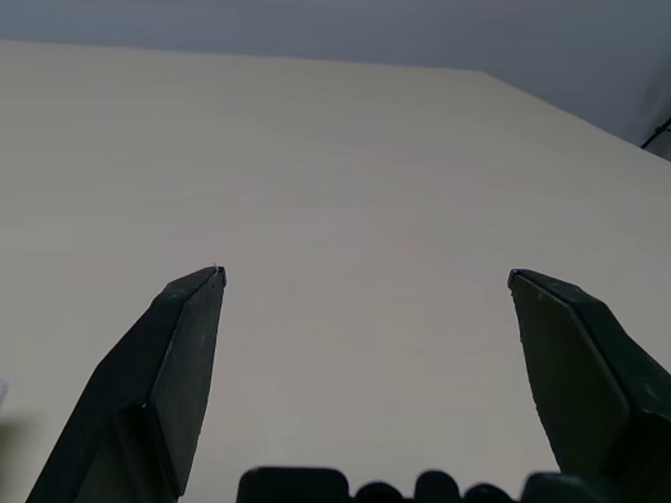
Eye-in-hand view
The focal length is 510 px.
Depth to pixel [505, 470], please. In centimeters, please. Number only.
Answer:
25.6
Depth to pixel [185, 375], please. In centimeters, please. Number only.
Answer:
9.1
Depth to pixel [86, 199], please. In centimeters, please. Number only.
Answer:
40.6
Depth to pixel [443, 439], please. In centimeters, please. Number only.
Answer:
26.6
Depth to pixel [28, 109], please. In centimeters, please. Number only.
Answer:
54.9
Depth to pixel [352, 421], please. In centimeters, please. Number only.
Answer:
26.6
